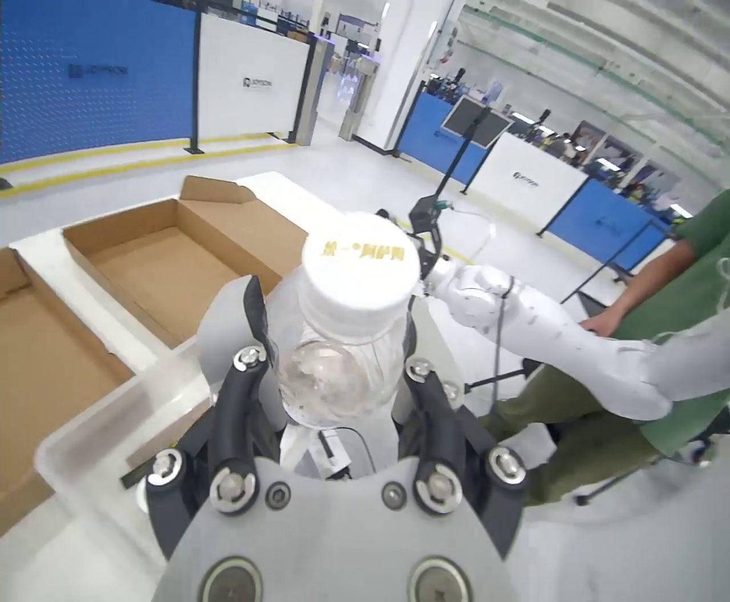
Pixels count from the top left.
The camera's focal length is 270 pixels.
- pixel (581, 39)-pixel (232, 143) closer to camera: pixel (232, 143)
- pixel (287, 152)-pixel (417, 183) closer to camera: pixel (287, 152)
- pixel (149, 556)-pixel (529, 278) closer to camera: pixel (149, 556)
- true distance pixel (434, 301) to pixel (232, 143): 8.9 feet
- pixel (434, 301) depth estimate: 6.9 feet
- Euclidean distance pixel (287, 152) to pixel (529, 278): 10.7 feet
